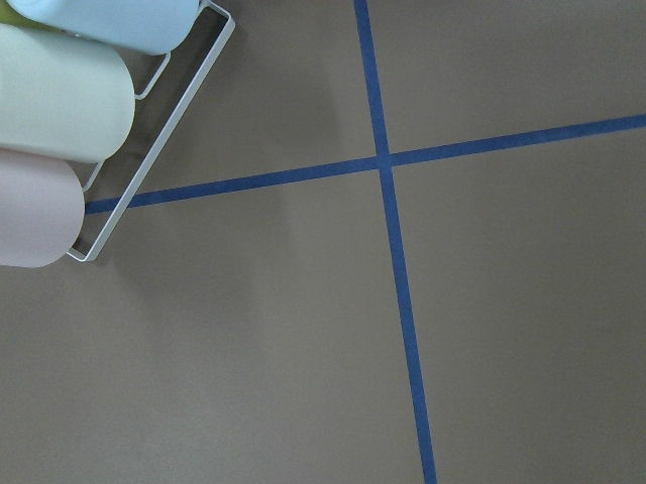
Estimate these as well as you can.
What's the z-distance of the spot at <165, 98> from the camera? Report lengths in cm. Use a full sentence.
The depth of the spot at <165, 98> is 37.1 cm.

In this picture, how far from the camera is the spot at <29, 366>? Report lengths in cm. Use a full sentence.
The distance from the camera to the spot at <29, 366> is 39.0 cm.

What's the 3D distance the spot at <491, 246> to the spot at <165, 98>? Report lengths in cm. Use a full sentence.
The distance of the spot at <491, 246> from the spot at <165, 98> is about 28.0 cm.

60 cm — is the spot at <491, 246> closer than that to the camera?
Yes

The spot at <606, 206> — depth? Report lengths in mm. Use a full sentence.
From the viewpoint of this photo, the spot at <606, 206> is 353 mm away.

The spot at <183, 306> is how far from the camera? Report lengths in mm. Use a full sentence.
The spot at <183, 306> has a depth from the camera of 379 mm.

